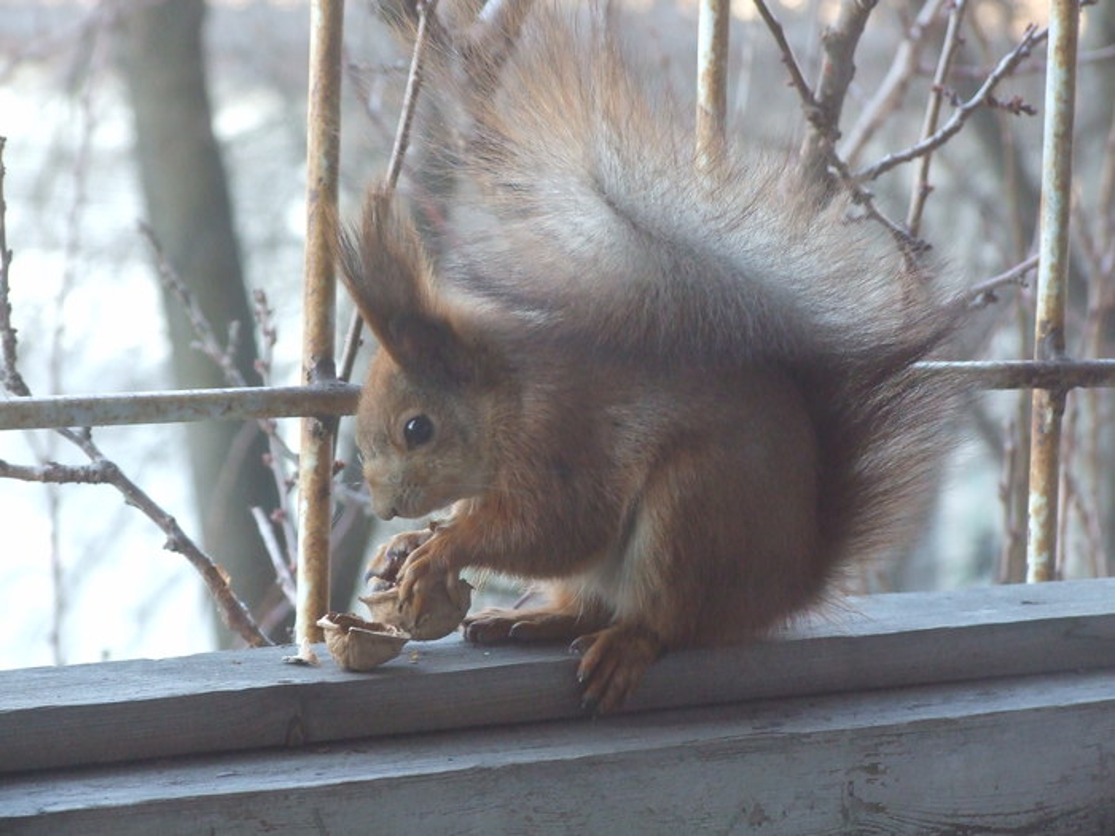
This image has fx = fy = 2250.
<question>How far back from the lens is the nut at column 430, row 613, in inches?</question>
<answer>28.5</answer>
